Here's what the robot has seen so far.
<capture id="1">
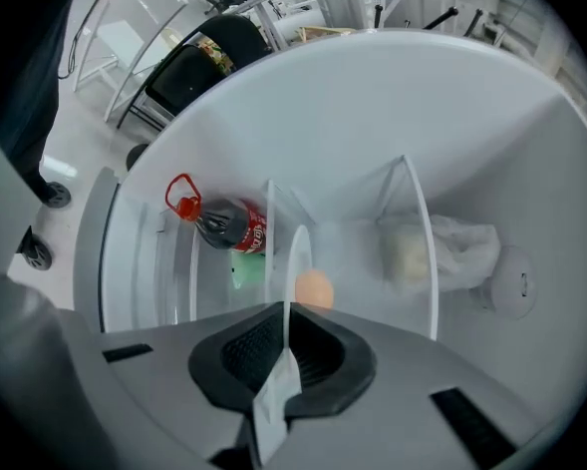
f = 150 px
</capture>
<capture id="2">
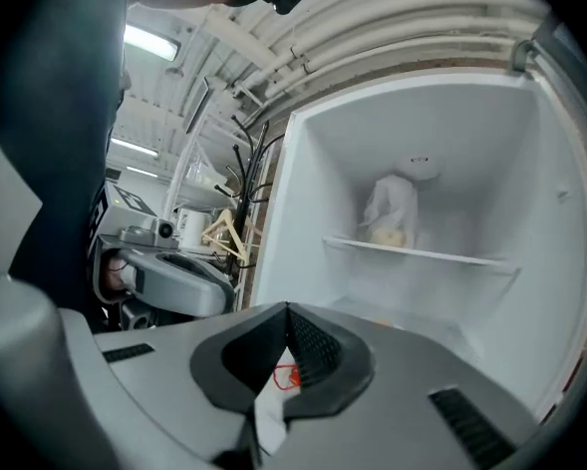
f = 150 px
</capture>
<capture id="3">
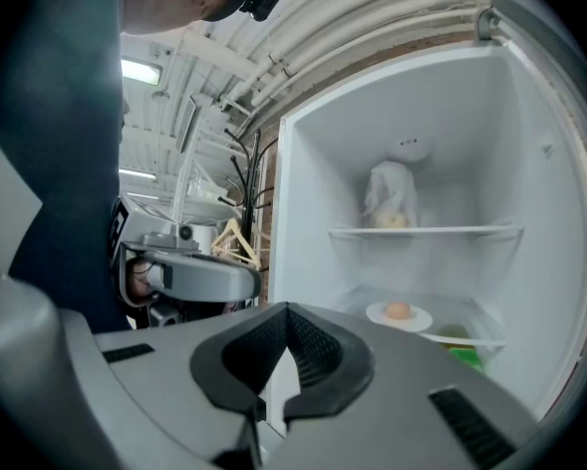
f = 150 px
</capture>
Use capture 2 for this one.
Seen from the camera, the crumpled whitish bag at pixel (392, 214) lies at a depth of 35cm.
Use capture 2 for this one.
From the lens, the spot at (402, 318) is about 42cm away.
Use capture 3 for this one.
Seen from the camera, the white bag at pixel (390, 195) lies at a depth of 36cm.
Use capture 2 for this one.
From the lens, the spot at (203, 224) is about 109cm away.
